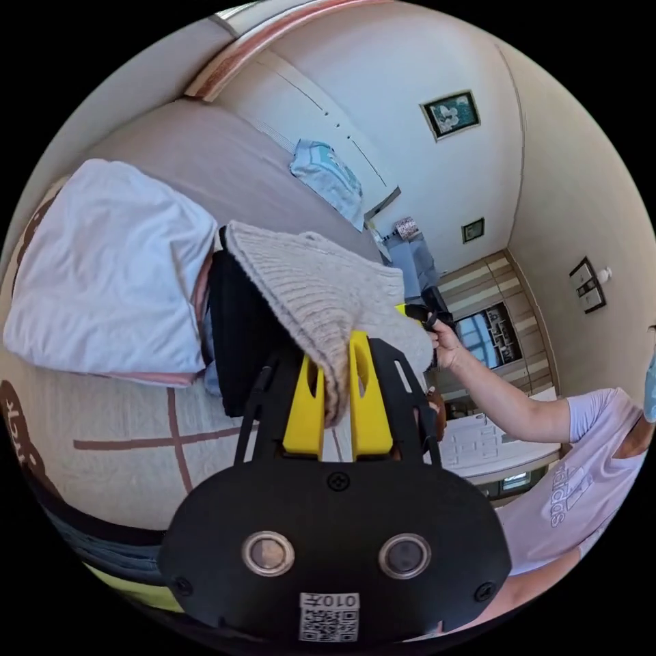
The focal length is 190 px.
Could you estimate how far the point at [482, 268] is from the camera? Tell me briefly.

About 3.044 m.

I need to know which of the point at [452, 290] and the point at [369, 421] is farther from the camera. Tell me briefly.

That's the point at [452, 290].

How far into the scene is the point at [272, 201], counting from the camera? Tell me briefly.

Around 0.621 m.

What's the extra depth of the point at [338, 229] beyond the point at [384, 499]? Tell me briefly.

I'd say 0.997 m.

